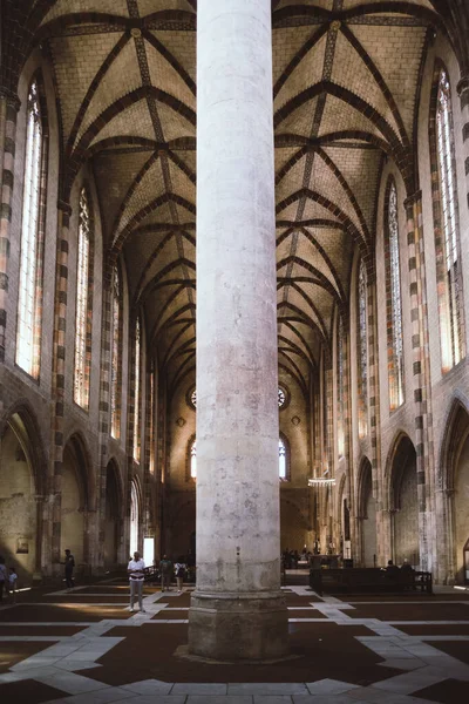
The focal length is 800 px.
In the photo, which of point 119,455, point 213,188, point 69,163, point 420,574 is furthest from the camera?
point 119,455

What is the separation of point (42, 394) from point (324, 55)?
46.1 ft

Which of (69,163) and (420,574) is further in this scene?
(69,163)

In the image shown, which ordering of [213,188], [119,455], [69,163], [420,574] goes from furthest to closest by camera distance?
[119,455] > [69,163] > [420,574] > [213,188]

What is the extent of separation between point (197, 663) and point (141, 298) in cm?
3107

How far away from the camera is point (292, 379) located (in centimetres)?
5916

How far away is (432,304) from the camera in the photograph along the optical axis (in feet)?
81.5

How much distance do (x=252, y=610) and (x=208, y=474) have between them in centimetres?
181

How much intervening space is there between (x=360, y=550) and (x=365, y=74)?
20622mm

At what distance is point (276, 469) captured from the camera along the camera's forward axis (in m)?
10.8

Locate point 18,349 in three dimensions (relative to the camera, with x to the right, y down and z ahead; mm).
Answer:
(-6080, -82, 22344)

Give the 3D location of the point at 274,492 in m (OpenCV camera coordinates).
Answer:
(0.54, 1.88, 10.68)

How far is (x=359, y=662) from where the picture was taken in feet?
32.0

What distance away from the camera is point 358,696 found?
7.76 metres

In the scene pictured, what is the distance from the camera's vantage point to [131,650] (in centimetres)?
1095

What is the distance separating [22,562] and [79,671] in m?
16.4

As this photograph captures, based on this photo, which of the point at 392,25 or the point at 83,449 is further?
the point at 83,449

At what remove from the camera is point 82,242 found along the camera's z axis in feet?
99.3

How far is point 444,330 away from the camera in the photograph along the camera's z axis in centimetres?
2358

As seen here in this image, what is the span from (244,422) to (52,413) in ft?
51.8

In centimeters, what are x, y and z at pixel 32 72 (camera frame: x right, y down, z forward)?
(-597, -826, 2348)

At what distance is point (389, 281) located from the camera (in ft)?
102

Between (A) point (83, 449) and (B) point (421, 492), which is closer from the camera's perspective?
(B) point (421, 492)
